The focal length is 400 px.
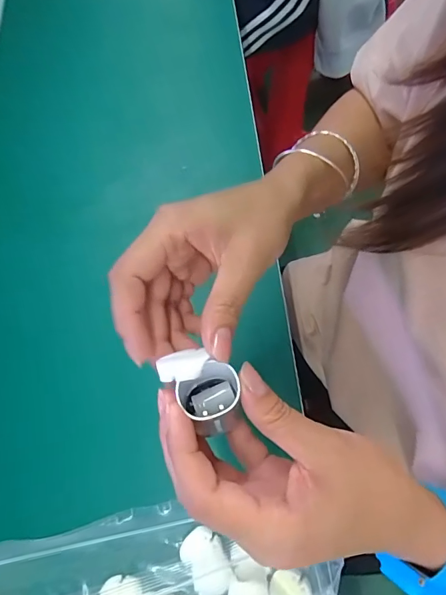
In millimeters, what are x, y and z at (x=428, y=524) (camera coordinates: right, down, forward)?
(98, 108, 192)

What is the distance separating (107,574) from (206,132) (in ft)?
2.002

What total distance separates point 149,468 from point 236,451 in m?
0.277

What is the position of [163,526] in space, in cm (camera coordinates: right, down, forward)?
(-4.0, 15.7, 29.7)

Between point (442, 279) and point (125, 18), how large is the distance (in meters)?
0.553

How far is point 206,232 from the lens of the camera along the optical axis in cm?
20.9

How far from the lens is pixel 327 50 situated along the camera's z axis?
82.8 cm

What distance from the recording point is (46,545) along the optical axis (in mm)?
295

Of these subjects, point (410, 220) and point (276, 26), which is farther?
point (276, 26)

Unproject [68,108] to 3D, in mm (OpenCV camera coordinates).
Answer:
(-209, -260, 559)

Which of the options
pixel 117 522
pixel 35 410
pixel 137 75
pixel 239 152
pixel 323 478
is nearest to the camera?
pixel 323 478

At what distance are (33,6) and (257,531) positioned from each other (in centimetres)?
64.0

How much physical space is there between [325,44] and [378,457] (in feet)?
2.934

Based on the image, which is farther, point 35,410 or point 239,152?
point 239,152

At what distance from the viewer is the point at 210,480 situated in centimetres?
17.4

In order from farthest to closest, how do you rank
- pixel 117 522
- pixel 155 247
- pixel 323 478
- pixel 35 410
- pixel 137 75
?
pixel 137 75, pixel 35 410, pixel 117 522, pixel 155 247, pixel 323 478

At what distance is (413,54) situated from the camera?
25.4 cm

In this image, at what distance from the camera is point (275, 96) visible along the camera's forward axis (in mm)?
943

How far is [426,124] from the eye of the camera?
21.0 centimetres

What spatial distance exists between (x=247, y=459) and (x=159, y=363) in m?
0.071

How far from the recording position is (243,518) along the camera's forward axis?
171 millimetres

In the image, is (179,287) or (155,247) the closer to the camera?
(155,247)

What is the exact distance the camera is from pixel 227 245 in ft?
0.695
